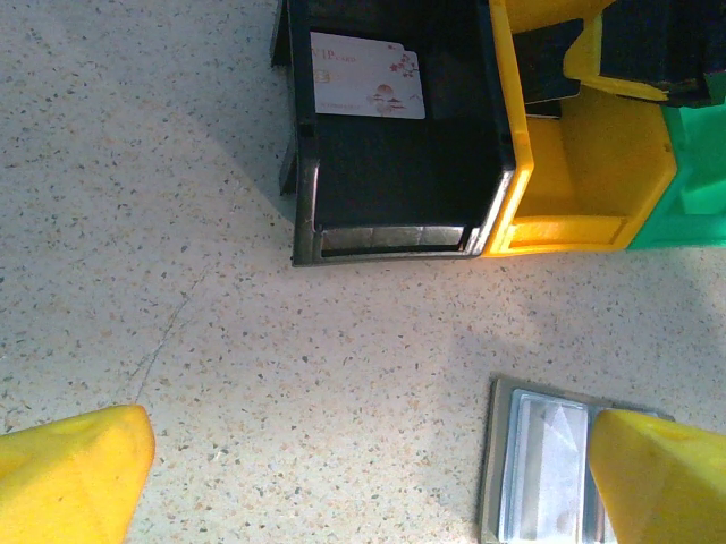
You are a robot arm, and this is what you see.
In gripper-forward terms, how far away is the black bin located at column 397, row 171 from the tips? 23.3 centimeters
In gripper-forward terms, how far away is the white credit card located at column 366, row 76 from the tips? 26.7 centimeters
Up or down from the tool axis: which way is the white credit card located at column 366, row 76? Up
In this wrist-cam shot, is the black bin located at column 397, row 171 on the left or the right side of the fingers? Right
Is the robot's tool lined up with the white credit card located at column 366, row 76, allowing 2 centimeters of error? No
